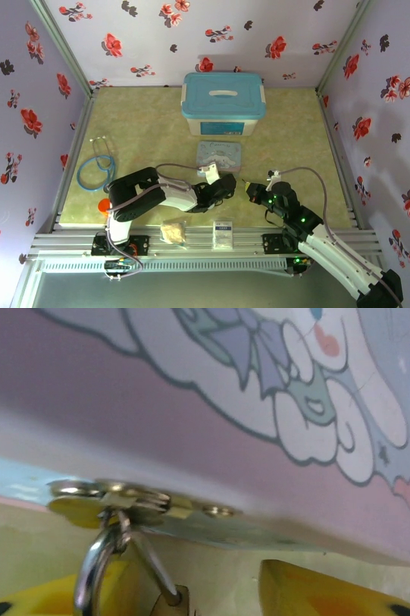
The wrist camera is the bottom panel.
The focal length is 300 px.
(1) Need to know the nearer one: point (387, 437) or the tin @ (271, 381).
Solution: tin @ (271, 381)
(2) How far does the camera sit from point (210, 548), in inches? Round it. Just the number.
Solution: 5
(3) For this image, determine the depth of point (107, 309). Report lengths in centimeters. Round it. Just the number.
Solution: 3
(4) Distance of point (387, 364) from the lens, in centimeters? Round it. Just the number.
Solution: 8
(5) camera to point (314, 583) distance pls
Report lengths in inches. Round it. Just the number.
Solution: 3
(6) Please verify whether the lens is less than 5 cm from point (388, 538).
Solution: no
